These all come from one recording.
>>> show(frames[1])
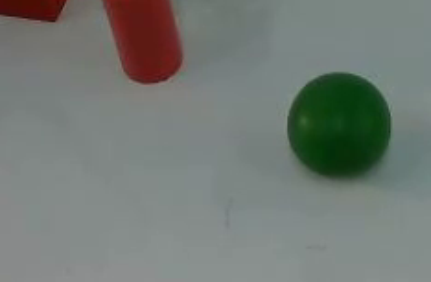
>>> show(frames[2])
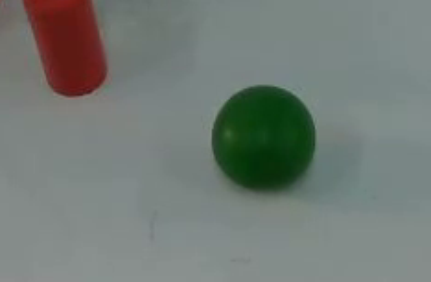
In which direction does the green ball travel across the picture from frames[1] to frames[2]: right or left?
Left.
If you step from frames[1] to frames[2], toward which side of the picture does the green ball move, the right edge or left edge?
Left edge.
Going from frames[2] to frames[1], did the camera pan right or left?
Left.
